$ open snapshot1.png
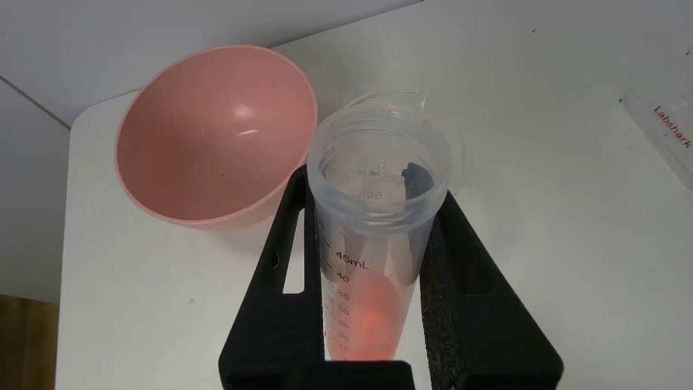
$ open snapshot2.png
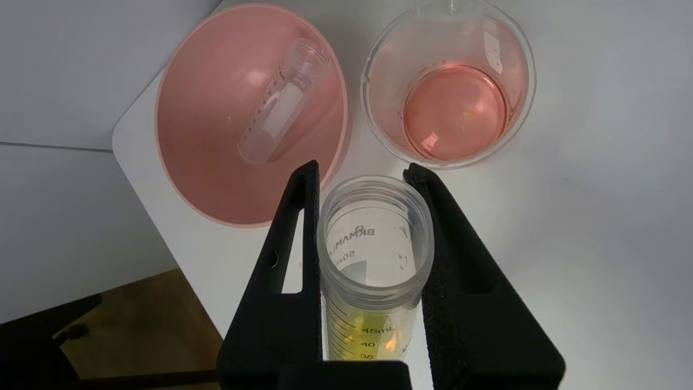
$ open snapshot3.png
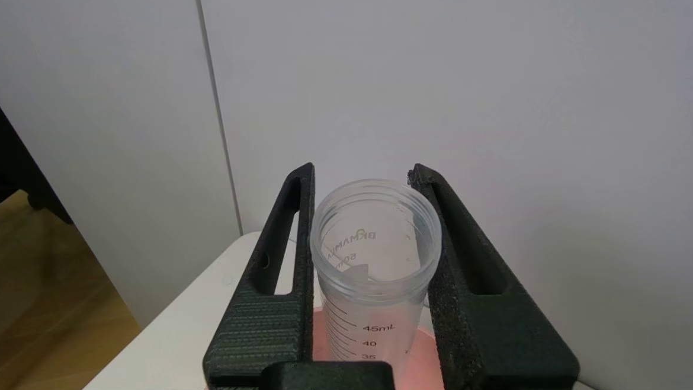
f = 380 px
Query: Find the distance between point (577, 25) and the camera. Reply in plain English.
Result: 6.1 inches, roughly.
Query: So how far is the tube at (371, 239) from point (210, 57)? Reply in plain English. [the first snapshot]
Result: ~11.0 inches
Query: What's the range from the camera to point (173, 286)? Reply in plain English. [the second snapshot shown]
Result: Approximately 55.6 inches.
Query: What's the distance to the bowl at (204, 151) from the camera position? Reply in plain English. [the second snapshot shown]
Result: Approximately 12.1 inches.
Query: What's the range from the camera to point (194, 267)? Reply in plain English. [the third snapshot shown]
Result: Around 20.3 inches.
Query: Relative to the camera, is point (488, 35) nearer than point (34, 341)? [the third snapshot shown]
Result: yes
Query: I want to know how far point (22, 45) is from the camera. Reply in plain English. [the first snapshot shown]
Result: About 12.3 inches.
